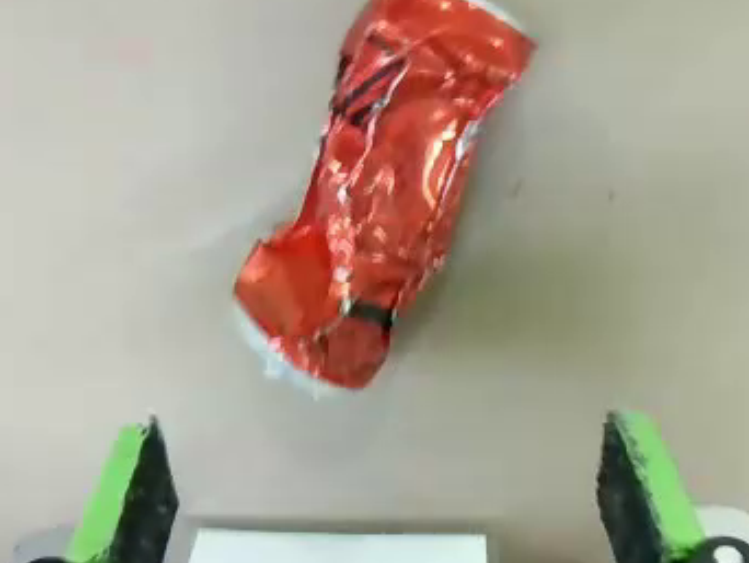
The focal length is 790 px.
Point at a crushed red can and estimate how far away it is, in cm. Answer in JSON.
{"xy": [430, 58], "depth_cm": 21.7}
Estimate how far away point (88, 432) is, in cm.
28.8
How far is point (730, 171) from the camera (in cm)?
25.7
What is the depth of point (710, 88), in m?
0.255
